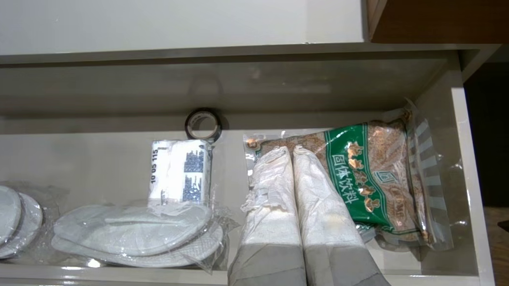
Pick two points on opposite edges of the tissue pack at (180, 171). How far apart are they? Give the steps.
True span ~ 9.3 cm
Endpoints: (150, 170), (211, 173)
Span in pixels = sqrt((211 - 150)**2 + (173 - 170)**2) = 61 px
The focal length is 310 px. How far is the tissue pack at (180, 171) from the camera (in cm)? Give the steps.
Distance = focal length * true span / span in pixels = 310 * 9.3 / 61 = 47.3 cm
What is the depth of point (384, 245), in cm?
47.3
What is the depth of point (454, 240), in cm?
38.4
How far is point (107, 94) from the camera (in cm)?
47.3
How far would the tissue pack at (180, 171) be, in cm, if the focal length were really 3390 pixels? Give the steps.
Distance = focal length * true span / span in pixels = 3390 * 9.3 / 61 = 516.8 cm
